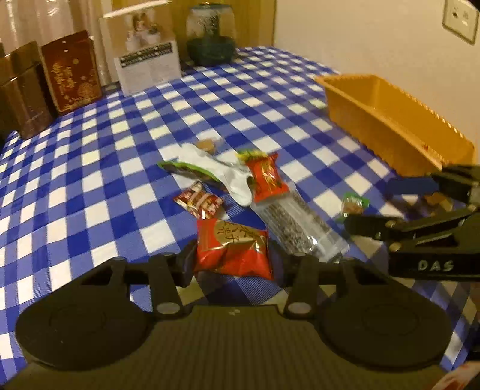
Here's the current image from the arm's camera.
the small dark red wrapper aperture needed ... 2.6 cm
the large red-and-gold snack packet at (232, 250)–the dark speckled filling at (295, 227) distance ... 6.8 cm
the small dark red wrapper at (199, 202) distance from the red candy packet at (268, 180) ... 6.7 cm
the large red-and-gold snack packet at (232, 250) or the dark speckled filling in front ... the large red-and-gold snack packet
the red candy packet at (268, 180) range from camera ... 19.6 cm
